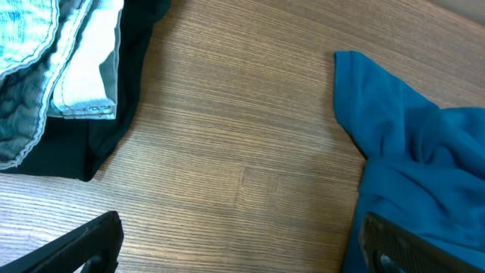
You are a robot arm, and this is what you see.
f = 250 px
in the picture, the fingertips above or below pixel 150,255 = Above.
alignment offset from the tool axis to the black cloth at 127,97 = 98 mm left; 11 mm up.
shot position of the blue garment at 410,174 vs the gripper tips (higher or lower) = Higher.
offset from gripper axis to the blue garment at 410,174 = 169 mm right; 69 mm down.
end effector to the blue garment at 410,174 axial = 133 mm.
